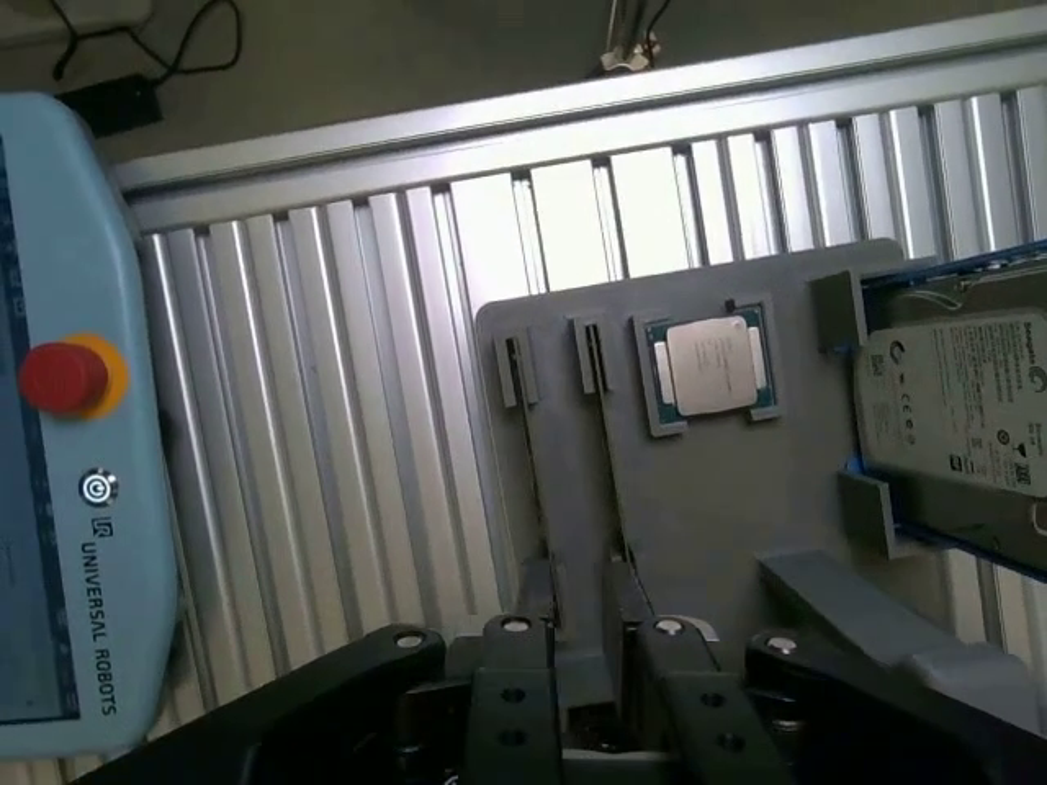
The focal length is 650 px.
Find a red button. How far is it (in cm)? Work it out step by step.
Pixel: (62, 376)
Edges: (62, 344), (62, 414)
Apparent span = 414 - 344 = 70 px
True span ≈ 2.9 cm
Distance from the camera = focal length · true span / apparent span = 650 · 2.9 / 70 = 26.9 cm
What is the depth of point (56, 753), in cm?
29.2
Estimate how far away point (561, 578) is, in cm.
30.9
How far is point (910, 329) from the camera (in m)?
0.253
